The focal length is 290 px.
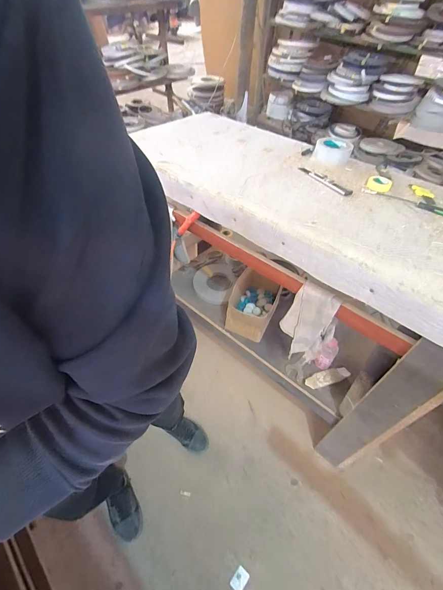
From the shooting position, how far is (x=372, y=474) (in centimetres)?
116.9

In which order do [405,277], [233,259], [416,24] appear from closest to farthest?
[405,277], [233,259], [416,24]

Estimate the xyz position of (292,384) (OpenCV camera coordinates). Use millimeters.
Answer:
(266, 336, 1107)

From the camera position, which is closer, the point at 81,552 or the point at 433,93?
the point at 81,552

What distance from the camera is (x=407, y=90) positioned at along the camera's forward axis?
7.022 feet

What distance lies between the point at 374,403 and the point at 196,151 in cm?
94.5

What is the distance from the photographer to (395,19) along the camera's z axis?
193.7cm

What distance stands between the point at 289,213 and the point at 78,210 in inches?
27.28

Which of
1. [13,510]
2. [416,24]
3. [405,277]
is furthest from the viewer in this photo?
[416,24]

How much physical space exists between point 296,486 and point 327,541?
180 millimetres

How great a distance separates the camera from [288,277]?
31.99 inches

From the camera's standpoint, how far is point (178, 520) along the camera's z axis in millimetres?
1086

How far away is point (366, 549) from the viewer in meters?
1.044

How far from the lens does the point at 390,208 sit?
2.515 ft

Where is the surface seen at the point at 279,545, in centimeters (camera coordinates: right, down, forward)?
(20.4, 88.5, 104.9)

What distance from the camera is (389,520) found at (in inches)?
42.96

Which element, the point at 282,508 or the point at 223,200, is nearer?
the point at 223,200

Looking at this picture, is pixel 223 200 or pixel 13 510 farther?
pixel 223 200

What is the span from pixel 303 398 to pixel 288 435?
0.871 feet

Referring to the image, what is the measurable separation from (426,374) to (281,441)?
2.530ft

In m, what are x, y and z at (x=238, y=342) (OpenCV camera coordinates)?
(0.071, 0.194, 1.209)

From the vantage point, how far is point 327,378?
3.502ft

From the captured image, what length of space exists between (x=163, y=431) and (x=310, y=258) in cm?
98.4
